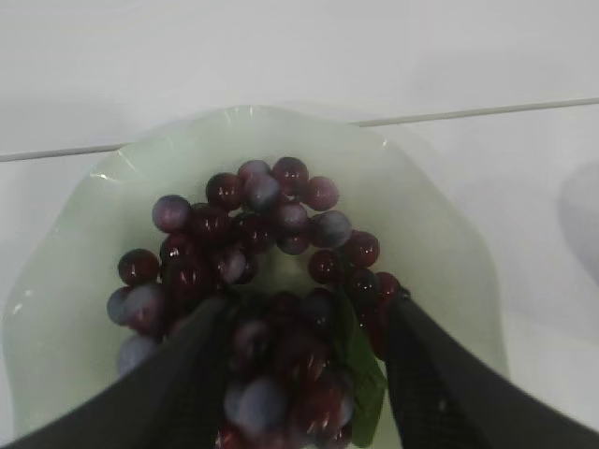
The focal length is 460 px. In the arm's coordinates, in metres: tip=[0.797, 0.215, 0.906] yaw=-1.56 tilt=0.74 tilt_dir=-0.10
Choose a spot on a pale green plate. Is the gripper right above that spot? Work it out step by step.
Pale green plate: at (61, 339)
Going straight down, the gripper lands at: (291, 347)
Gap right in the image ~ -0.101 m
Gap up in the image ~ 0.006 m
Image right, in the arm's axes = (cos(yaw), sin(yaw)) = (cos(-1.56), sin(-1.56)) = (0.011, -1.000)
Image up, in the arm's axes = (-sin(yaw), cos(yaw)) = (1.000, 0.011)
Move = gap right * image right + gap up * image up = -0.101 * (0.011, -1.000) + 0.006 * (1.000, 0.011) = (0.005, 0.101) m
Goal = tip + move = (0.797, 0.215) + (0.005, 0.101) = (0.802, 0.316) m
Distance to move = sqrt(0.005**2 + 0.101**2) = 0.101 m
Lined up (within 0.02 m)? 0.101 >= 0.02, so no
